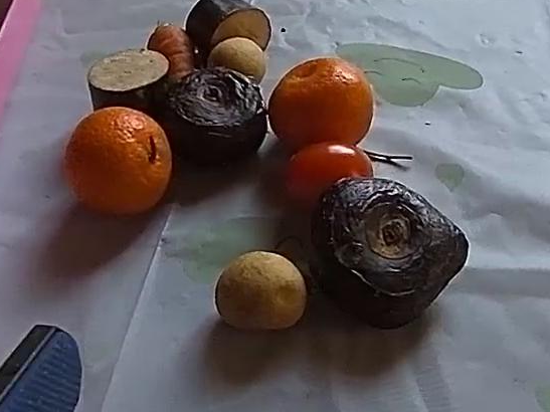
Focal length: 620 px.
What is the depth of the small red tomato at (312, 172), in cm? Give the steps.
Physical size: about 2.8 cm
Endpoints: (285, 187), (359, 149)
Size in the image = sqrt((359 - 285)^2 + (187 - 149)^2) = 83 px
Distance from the camera = focal length * physical size / size in the image = 620 * 2.8 / 83 = 20.9 cm
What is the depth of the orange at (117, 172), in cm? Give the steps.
Physical size: about 3.7 cm
Endpoints: (117, 107), (117, 214)
Size in the image = 214 - 107 = 107 px
Distance from the camera = focal length * physical size / size in the image = 620 * 3.7 / 107 = 21.4 cm
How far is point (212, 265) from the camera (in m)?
0.204
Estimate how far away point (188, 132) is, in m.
0.225
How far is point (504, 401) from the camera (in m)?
0.169
